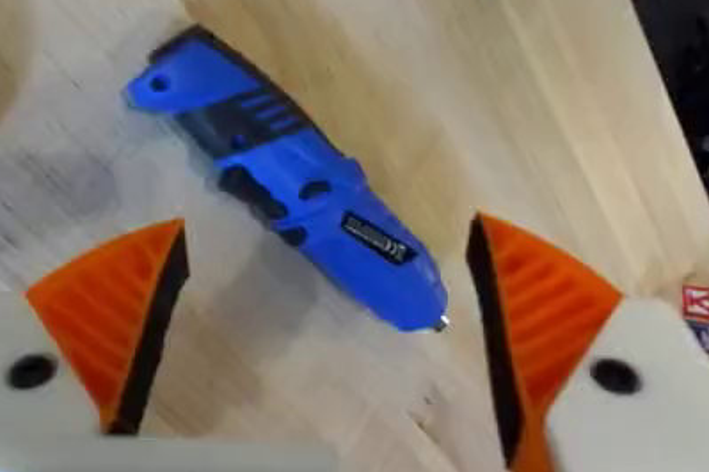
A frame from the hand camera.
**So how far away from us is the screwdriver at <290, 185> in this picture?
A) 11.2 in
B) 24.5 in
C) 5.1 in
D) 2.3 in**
A

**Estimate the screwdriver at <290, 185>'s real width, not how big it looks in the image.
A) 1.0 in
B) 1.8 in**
B

